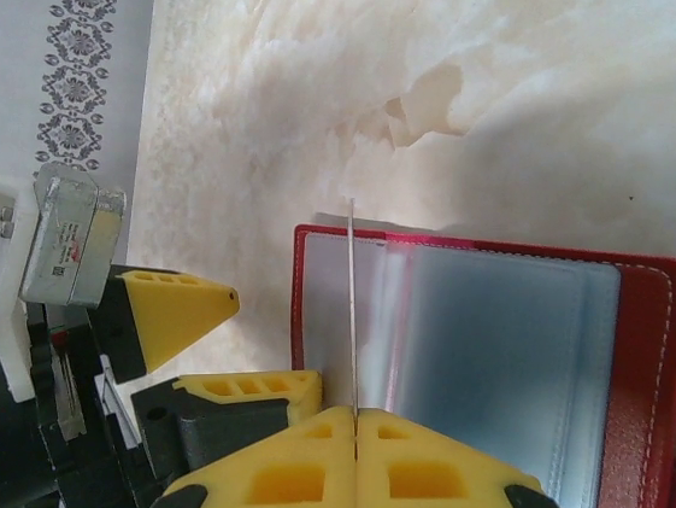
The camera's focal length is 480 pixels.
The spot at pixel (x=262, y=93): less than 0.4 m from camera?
Yes
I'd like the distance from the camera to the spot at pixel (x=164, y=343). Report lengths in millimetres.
264 mm
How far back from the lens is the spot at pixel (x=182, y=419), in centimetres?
14.8 cm
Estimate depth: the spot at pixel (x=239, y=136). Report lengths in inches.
12.4 in
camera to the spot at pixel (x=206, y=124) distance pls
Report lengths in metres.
0.376 m
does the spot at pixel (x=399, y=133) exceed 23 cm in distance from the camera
No
